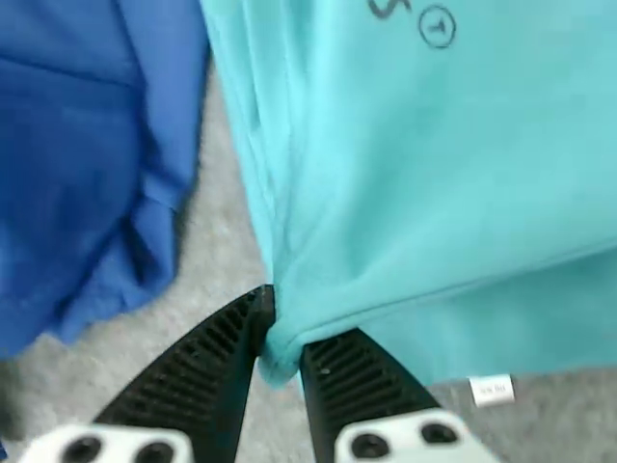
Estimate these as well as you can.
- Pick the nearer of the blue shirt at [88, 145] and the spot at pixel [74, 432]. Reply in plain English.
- In this photo, of the blue shirt at [88, 145] and the spot at pixel [74, 432], the one closer to the camera is the spot at pixel [74, 432].
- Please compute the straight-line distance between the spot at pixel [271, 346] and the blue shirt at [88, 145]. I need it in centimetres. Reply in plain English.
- A string stretched from the spot at pixel [271, 346] to the blue shirt at [88, 145] would measure 8 cm.
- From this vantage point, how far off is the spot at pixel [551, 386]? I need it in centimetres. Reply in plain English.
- The spot at pixel [551, 386] sits 16 cm from the camera.
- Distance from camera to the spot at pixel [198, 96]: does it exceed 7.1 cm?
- yes
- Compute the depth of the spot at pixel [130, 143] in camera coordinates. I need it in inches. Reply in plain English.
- Looking through the camera, the spot at pixel [130, 143] is about 6 in away.
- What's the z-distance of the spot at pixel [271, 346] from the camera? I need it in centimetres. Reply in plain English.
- The spot at pixel [271, 346] sits 12 cm from the camera.
